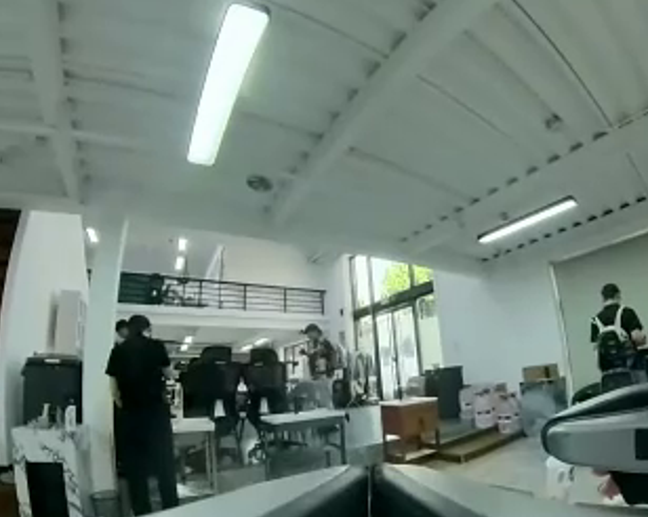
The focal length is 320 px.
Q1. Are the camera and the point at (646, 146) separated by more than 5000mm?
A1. No.

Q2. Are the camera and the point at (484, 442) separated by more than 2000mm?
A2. Yes.

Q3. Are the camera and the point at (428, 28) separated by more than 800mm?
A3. Yes.

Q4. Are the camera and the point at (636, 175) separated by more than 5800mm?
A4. No.

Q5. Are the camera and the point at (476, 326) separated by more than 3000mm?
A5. Yes.

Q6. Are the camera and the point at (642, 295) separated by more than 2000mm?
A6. Yes.

